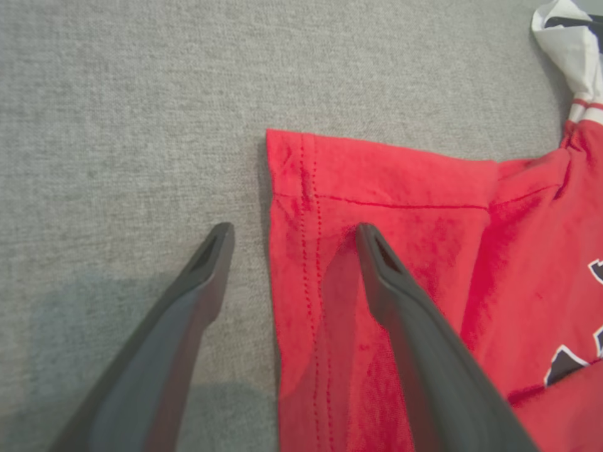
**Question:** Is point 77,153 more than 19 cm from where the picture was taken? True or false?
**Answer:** False

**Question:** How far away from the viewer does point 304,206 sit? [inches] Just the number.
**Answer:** 4.2

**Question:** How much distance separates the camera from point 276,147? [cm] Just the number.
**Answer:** 10.7

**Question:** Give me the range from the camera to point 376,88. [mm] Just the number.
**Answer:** 144

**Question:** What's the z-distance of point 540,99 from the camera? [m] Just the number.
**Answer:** 0.206

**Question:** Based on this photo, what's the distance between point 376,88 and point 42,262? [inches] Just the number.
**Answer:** 5.7

